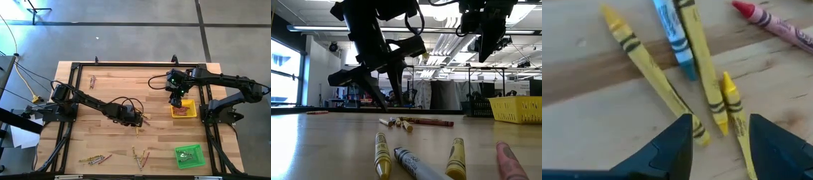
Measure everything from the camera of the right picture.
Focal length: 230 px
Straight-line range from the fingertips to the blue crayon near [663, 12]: 6.1 cm.
